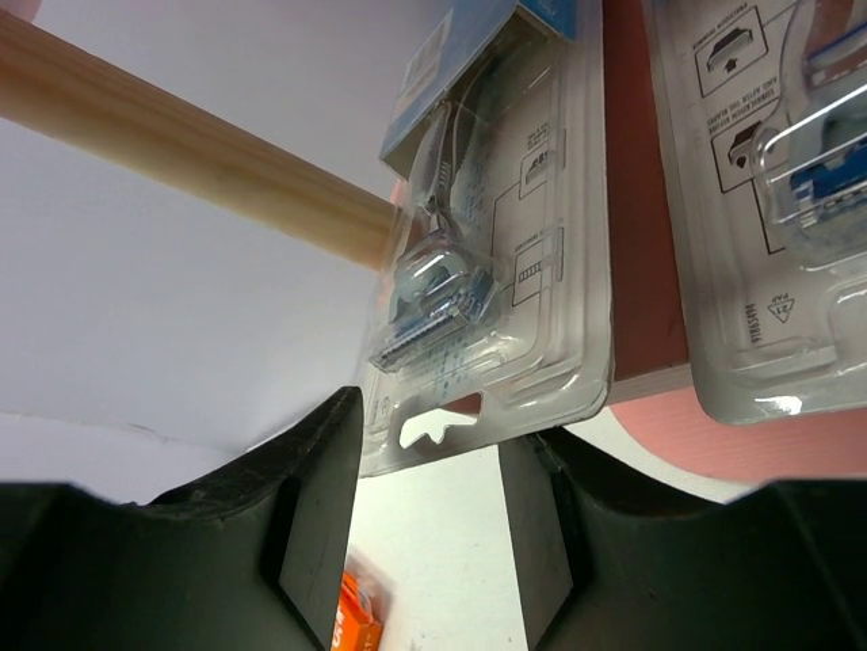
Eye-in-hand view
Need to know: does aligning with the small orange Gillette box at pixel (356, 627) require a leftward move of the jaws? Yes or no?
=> yes
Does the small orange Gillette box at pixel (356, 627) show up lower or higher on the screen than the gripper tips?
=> lower
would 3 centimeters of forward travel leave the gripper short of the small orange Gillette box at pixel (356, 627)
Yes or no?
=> no
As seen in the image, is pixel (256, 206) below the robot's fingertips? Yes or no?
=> no
